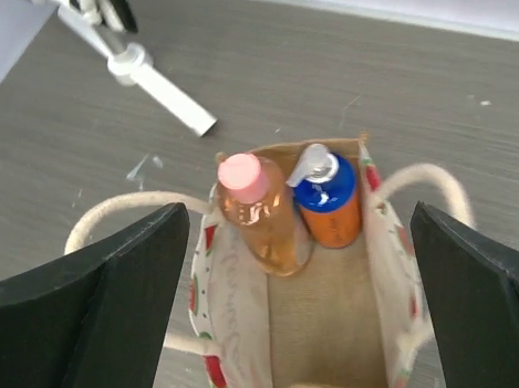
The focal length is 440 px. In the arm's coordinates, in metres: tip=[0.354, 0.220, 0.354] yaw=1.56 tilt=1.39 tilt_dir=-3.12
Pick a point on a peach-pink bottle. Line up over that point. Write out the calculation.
Peach-pink bottle: pixel (256, 199)
Going straight down, the gripper lands at: (350, 338)
Gap right in the image ≈ -0.058 m
Gap up in the image ≈ 0.077 m
Image right, in the arm's axes = (cos(yaw), sin(yaw)) = (cos(1.56), sin(1.56)) = (0.011, 1.000)
Image up, in the arm's axes = (-sin(yaw), cos(yaw)) = (-1.000, 0.011)
Move = gap right × image right + gap up × image up = -0.058 × (0.011, 1.000) + 0.077 × (-1.000, 0.011) = (-0.078, -0.057) m
Target = tip + move = (0.354, 0.220) + (-0.078, -0.057) = (0.276, 0.163) m
Length of the move = √((-0.078)² + (-0.057)²) = 0.097 m
Lined up to begin with (within 0.02 m)? 0.097 ≥ 0.02, so no
